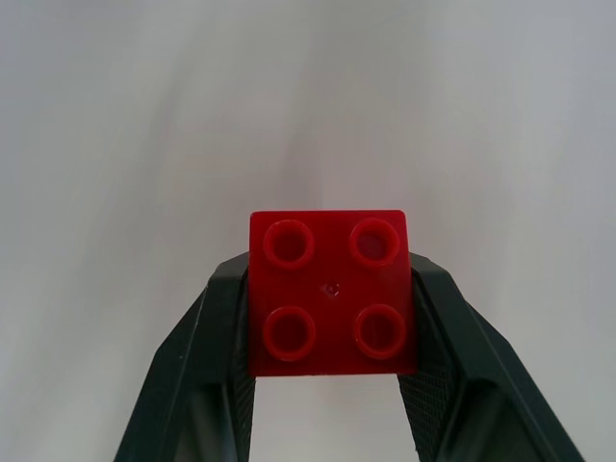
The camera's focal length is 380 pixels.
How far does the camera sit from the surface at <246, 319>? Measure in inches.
Approximately 2.9 in.
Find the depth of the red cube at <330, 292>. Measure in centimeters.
It's roughly 7.3 cm from the lens.
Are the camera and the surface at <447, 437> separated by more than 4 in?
No.
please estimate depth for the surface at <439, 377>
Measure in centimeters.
6.3 cm from the camera.
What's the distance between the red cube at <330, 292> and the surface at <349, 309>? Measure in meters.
It's about 0.005 m.
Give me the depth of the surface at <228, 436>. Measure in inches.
Estimated at 2.5 in.
